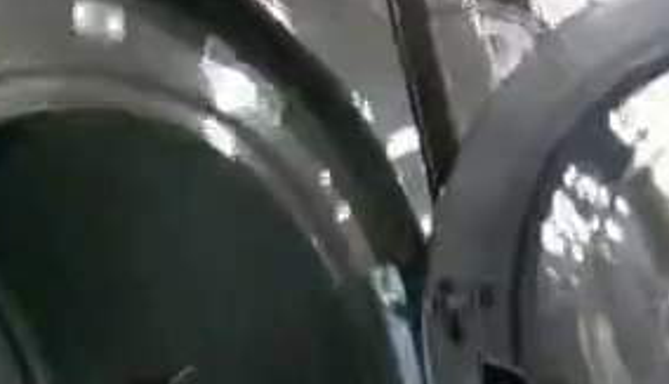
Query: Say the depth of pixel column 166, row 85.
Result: 18.2 inches
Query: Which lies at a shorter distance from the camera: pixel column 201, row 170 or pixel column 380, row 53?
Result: Pixel column 201, row 170
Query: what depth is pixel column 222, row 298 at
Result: 19.7 inches
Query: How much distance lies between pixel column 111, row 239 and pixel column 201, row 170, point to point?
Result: 2.8 inches
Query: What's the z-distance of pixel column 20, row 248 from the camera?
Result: 15.6 inches
